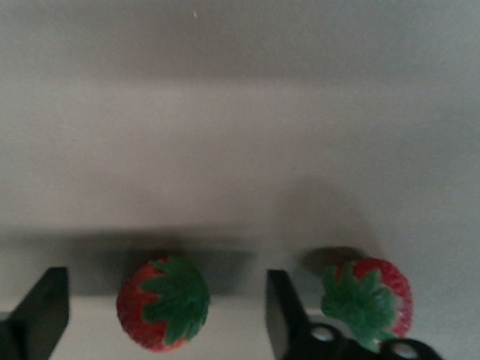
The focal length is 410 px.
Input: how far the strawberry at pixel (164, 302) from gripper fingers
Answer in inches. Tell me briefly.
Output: roughly 0.9 inches
